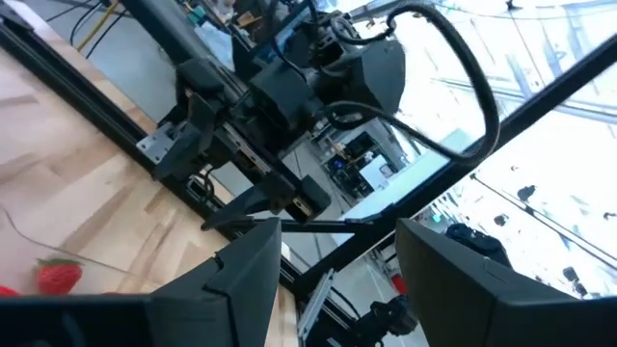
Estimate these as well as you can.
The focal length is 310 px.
(1) How far are you from the red fruit at (59, 274)? Measure from the fingertips.
(A) 53 cm (B) 31 cm
Solution: B
